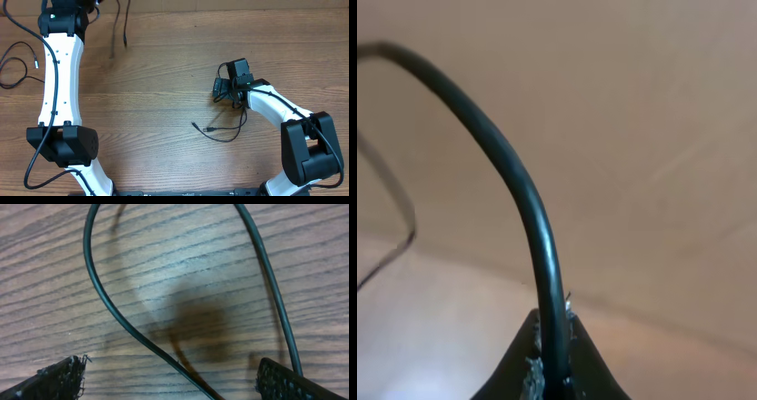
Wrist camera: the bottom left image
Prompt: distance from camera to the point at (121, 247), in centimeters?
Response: around 12.2 centimeters

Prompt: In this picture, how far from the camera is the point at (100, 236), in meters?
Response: around 0.124 meters

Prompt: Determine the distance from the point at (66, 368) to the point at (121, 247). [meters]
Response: around 0.081 meters

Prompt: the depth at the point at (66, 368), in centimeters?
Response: around 7.9 centimeters

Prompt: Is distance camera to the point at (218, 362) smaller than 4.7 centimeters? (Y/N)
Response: N

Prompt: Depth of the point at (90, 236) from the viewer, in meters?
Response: around 0.119 meters

